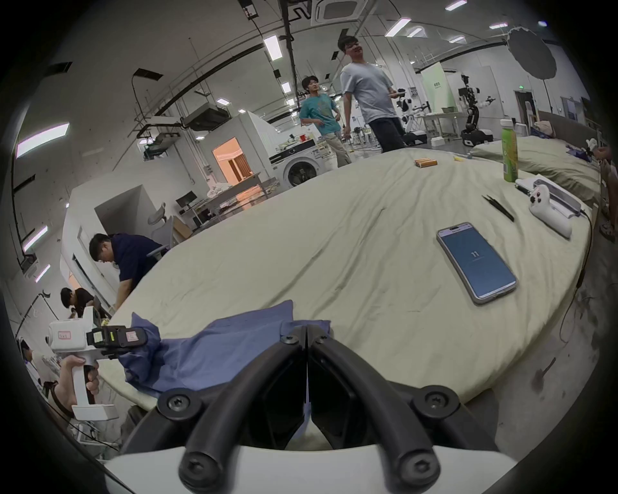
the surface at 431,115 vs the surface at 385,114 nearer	The surface at 385,114.
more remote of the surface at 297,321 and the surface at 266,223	The surface at 266,223.
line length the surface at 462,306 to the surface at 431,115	540 centimeters.
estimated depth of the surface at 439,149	278 centimeters.
